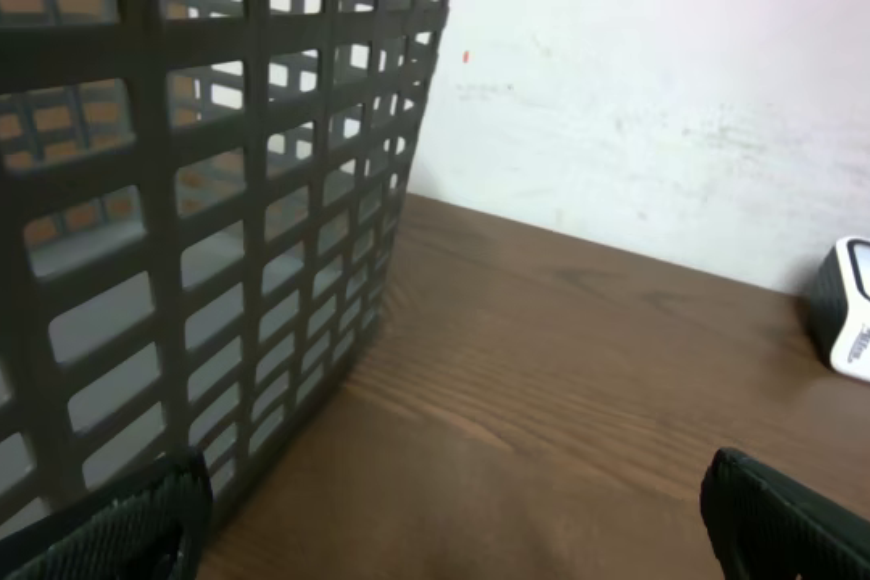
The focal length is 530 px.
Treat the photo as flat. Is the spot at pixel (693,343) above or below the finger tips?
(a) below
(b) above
b

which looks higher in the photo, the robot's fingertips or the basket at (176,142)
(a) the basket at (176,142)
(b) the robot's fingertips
a

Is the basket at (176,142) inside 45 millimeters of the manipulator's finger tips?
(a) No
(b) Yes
a

